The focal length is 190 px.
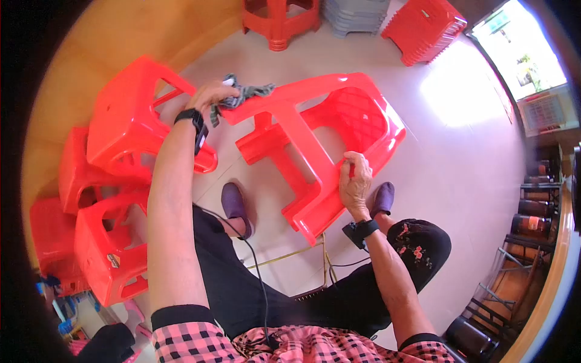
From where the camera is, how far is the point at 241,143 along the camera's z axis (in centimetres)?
66.9

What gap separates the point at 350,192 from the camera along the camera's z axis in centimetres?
38.8

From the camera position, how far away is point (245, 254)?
0.740 meters

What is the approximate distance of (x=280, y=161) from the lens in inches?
28.83

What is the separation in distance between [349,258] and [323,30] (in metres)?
1.276

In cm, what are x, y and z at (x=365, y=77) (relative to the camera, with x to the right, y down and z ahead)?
(19.8, -36.7, 50.6)

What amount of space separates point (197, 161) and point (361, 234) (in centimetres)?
69.5

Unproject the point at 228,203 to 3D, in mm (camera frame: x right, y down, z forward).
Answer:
(-289, 53, 670)

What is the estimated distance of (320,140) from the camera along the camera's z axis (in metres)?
0.781

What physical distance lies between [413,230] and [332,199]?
22.2cm

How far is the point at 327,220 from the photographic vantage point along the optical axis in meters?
0.414

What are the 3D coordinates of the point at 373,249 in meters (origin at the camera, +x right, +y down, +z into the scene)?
(0.144, 0.125, 0.356)

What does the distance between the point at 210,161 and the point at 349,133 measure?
604mm

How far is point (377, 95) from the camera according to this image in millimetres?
504

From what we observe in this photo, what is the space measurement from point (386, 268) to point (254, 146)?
2.005ft

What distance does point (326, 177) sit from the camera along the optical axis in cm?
40.2

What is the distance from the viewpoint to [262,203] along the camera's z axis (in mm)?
747
